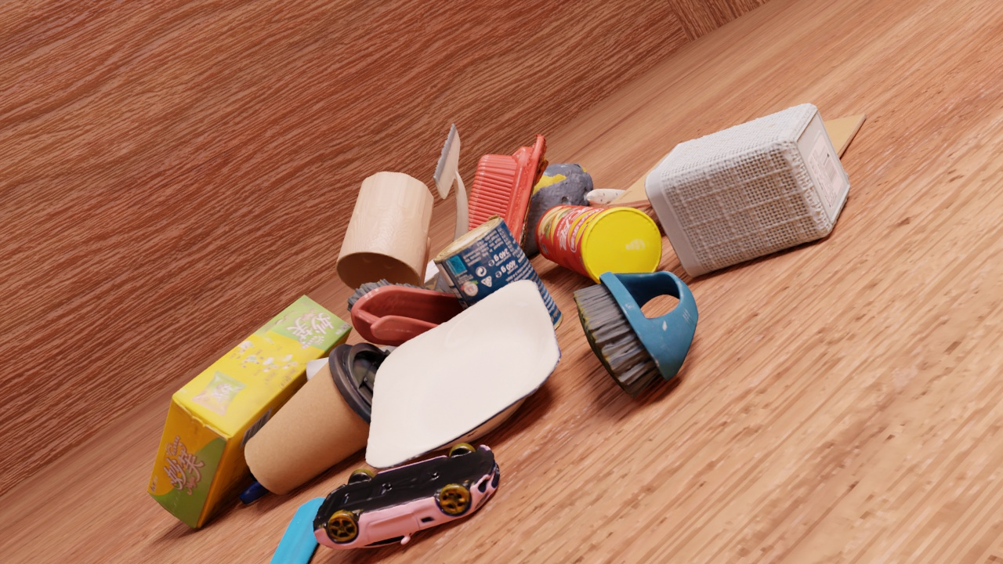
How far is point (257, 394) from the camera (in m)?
0.72
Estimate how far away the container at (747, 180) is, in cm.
53.6
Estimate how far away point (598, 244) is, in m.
0.67
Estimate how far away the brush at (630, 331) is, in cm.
47.2
